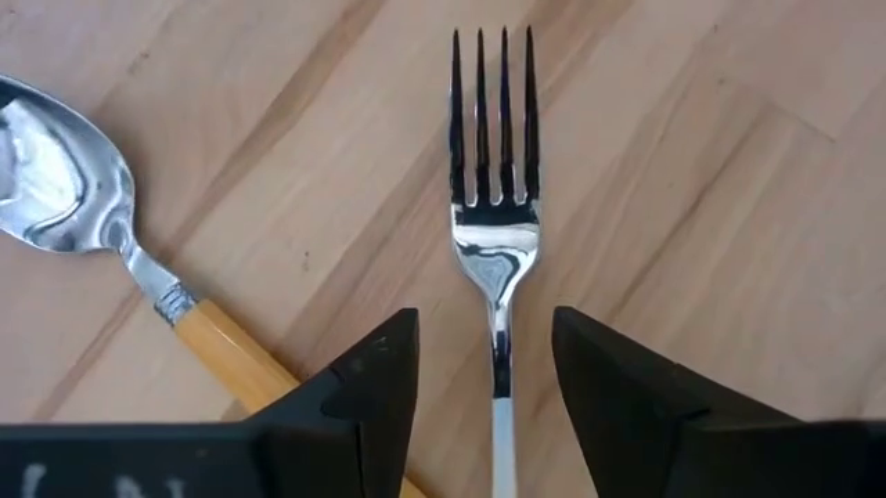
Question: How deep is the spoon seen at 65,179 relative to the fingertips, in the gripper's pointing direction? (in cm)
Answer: It's 3.2 cm.

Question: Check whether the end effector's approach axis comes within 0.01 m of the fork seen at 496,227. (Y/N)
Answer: N

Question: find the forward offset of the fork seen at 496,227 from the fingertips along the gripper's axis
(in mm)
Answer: Approx. 22 mm.

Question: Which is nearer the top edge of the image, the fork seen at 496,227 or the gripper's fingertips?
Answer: The fork seen at 496,227 is nearer the top of the image than the gripper's fingertips.

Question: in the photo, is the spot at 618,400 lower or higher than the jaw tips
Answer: The spot at 618,400 is lower in the photo.

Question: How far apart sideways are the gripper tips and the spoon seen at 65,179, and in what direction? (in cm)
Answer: Roughly 12.2 cm left for the spoon seen at 65,179.

